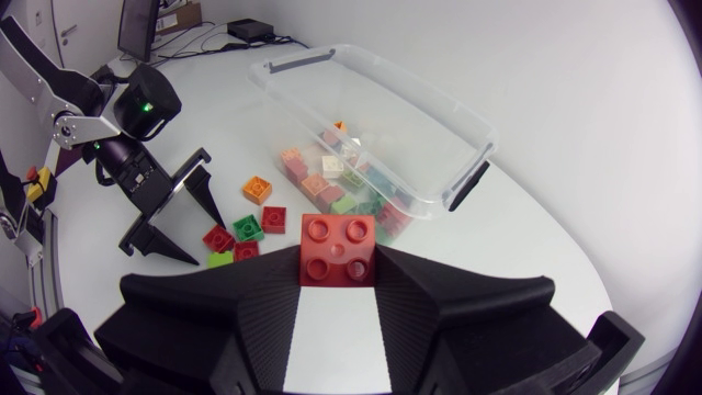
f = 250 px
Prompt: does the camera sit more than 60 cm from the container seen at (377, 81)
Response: no

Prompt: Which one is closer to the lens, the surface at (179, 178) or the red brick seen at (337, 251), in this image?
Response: That's the red brick seen at (337, 251).

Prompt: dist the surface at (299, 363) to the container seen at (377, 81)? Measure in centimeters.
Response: Around 39.3 cm, point to point.

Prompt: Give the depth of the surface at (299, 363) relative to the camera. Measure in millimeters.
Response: Maybe 224 mm.

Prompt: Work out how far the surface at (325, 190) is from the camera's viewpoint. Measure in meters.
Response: Its depth is about 0.306 m.

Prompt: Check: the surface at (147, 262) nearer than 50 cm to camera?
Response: yes

